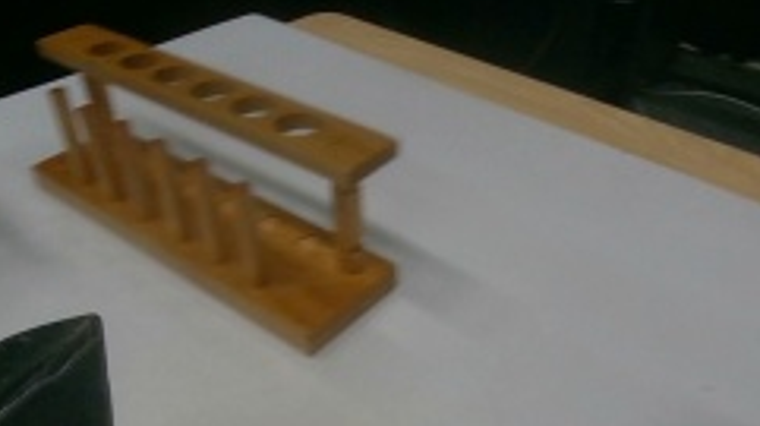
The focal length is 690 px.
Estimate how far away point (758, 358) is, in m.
0.322
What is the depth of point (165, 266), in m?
0.376
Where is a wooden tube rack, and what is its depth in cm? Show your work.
Position in the image: (294, 269)
Endpoints: (174, 268), (248, 83)
Size in pixels = √((248 - 174)² + (268 - 83)²) = 199 px
Real size ≈ 10.2 cm
Depth = focal length × real size / size in pixels = 690 × 10.2 / 199 = 35.4 cm
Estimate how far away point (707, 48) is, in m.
2.048
